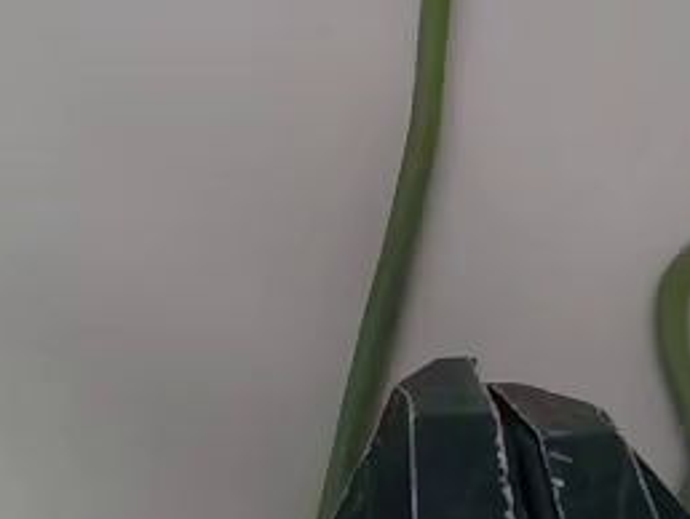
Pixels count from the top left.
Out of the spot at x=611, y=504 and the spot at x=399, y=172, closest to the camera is the spot at x=611, y=504.
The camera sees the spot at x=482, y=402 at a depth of 77 millimetres.
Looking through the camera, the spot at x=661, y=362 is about 131 millimetres away.
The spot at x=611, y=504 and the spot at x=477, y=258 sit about 69 millimetres from each other.
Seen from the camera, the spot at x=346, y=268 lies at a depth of 130 millimetres.
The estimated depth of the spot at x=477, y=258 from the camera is 133 millimetres.
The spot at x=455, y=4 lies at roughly 150 millimetres from the camera.
